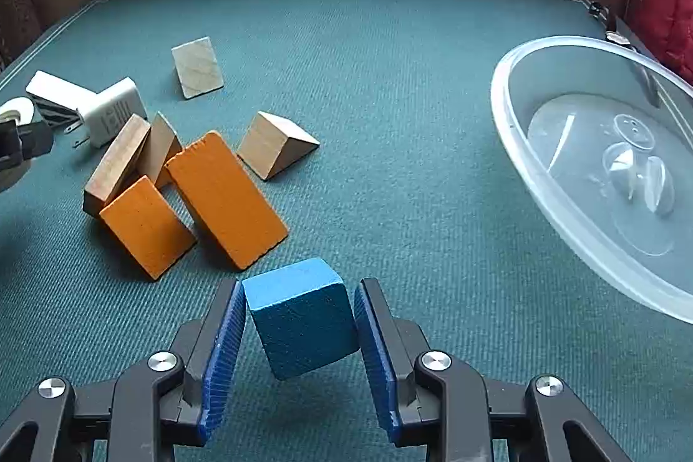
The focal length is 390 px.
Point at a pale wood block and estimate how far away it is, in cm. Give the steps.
Pixel: (196, 67)
Edge pixels: (176, 74), (218, 61)
Apparent span = √((218 − 176)² + (74 − 61)²) = 44 px
Physical span ≈ 3.2 cm
Distance = focal length × physical span ÷ apparent span = 390 × 3.2 ÷ 44 = 28.4 cm
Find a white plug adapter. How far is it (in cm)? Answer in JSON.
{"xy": [111, 112], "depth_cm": 23.1}
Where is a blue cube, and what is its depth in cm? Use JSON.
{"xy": [301, 318], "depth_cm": 10.7}
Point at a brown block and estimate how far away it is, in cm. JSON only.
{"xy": [117, 165], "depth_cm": 19.1}
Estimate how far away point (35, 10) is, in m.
0.588
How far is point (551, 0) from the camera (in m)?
0.348
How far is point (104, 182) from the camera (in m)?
0.182
